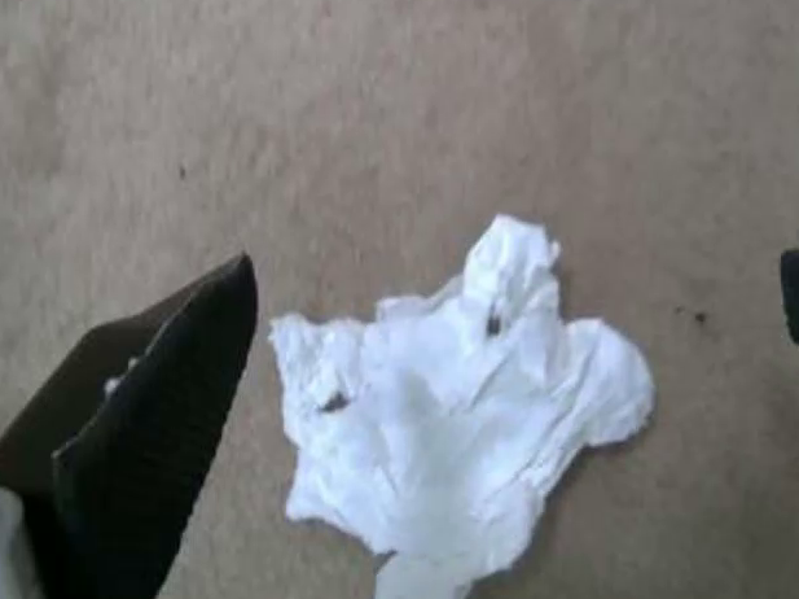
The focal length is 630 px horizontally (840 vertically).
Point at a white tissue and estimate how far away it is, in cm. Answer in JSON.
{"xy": [433, 427], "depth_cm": 17.1}
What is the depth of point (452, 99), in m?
0.21
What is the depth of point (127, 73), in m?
0.21
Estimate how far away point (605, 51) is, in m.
0.21
